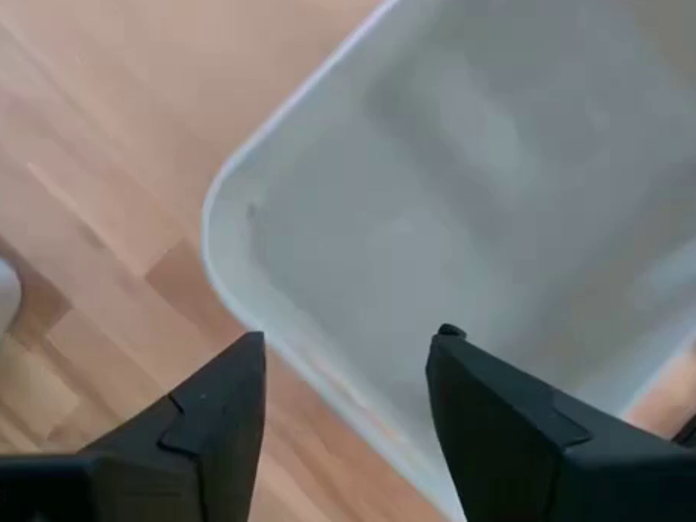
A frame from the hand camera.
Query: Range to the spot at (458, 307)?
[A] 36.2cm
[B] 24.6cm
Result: A
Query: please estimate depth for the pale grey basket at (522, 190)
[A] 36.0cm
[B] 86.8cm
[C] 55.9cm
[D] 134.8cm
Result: A
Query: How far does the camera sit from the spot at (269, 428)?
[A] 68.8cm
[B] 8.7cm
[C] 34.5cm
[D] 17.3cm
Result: C
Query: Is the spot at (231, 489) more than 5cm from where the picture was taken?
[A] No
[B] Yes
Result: B
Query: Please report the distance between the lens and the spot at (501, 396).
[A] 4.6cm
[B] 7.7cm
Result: B
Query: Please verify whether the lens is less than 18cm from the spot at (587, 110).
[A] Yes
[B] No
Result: B
